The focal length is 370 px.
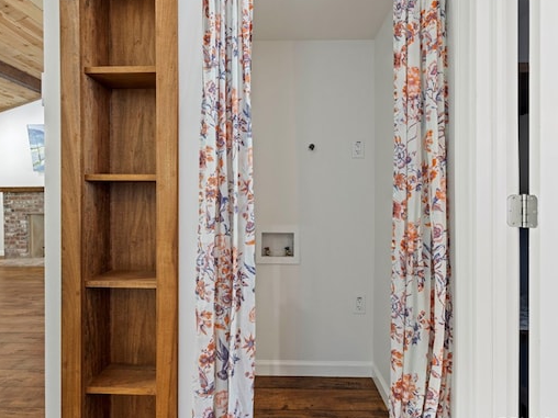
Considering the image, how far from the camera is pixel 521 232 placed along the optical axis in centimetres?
152

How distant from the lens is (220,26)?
1427mm

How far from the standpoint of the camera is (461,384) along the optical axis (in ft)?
4.56

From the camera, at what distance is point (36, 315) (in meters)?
3.70

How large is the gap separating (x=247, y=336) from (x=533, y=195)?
112 cm

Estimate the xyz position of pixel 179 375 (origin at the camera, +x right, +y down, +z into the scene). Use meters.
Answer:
(-0.40, 0.67, 1.53)

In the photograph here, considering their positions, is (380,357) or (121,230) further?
(380,357)

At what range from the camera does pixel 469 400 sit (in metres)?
1.36

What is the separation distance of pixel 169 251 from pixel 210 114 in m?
0.54

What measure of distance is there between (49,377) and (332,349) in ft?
5.93

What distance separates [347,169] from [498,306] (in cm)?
157

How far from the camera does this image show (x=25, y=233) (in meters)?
6.70

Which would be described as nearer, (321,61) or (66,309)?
(66,309)

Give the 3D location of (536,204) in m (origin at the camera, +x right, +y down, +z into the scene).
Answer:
(0.81, -0.01, 1.18)

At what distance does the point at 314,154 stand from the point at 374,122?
48cm

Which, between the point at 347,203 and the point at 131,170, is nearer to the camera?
the point at 131,170

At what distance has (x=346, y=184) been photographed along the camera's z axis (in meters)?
2.71

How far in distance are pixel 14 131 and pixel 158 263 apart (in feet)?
25.4

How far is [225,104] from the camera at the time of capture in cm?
146

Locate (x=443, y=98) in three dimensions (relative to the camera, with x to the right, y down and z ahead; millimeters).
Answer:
(628, -425, 1424)

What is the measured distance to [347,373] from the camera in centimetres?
271
